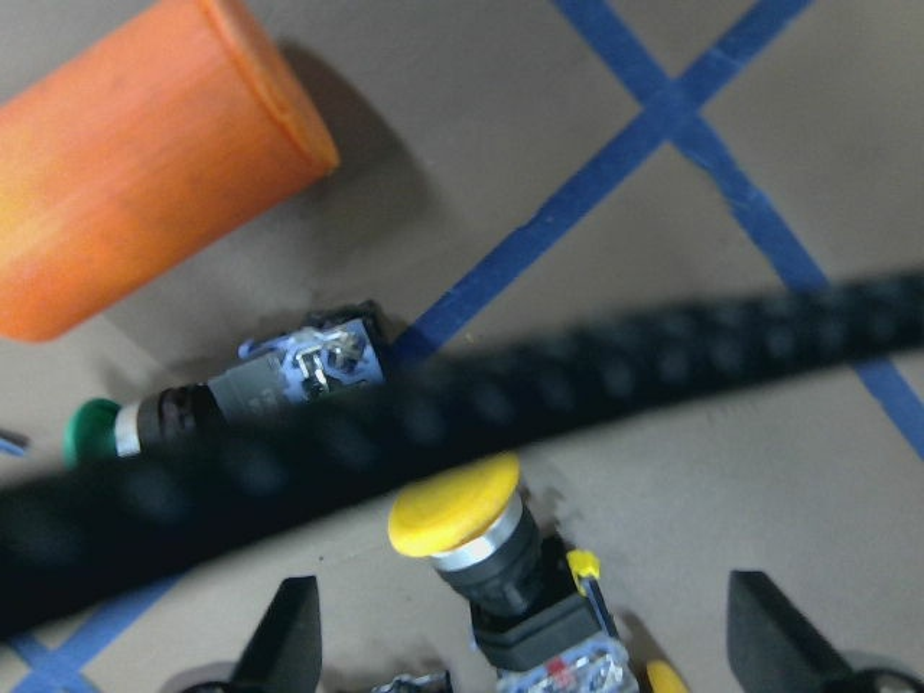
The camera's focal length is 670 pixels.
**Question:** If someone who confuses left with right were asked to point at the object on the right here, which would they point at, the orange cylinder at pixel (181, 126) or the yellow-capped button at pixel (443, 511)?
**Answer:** the orange cylinder

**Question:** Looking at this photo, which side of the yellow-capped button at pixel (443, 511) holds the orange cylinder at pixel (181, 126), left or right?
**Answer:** left

